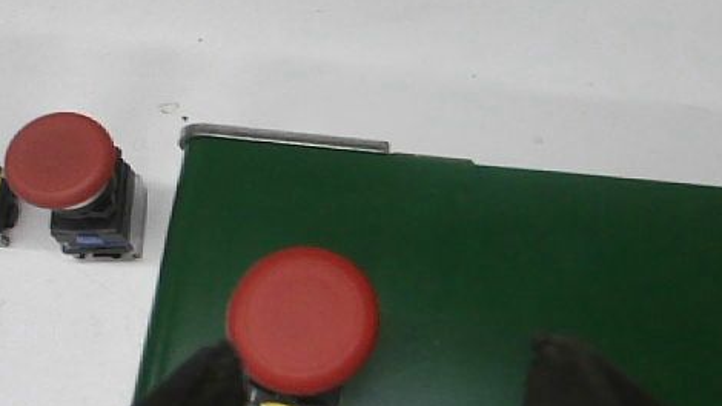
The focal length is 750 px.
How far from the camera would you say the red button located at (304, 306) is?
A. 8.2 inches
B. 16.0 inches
A

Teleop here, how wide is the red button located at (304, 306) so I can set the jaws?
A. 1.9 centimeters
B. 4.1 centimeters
B

